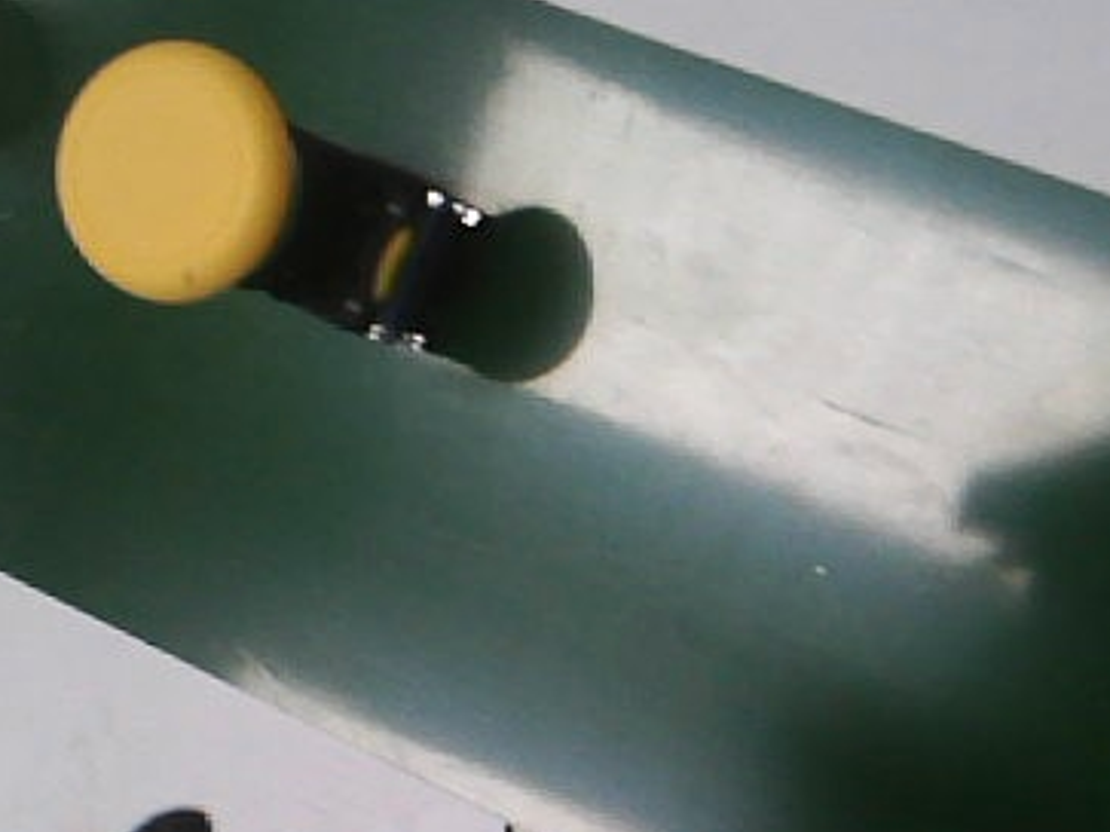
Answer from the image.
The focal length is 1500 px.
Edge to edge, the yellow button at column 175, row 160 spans 3.4 cm.
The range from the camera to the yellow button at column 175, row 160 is 20.8 cm.
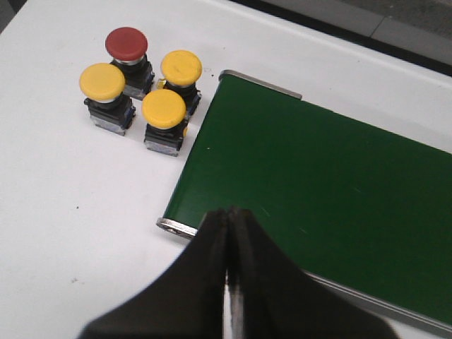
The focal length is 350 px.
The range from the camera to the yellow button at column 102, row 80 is 30.0 cm.
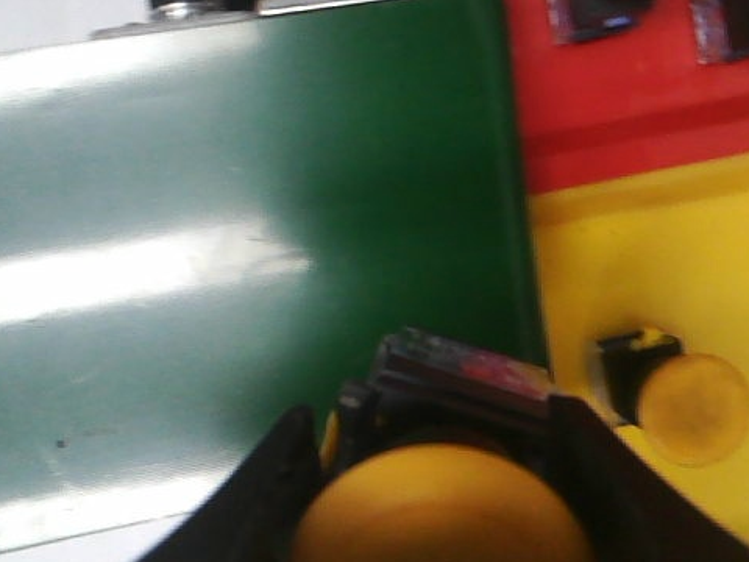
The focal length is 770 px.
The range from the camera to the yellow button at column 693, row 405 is 25.2 cm.
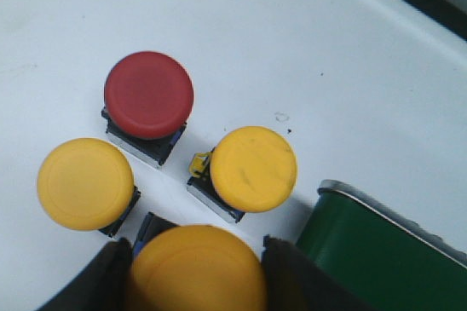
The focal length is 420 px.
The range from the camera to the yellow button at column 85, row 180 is 16.9 cm.
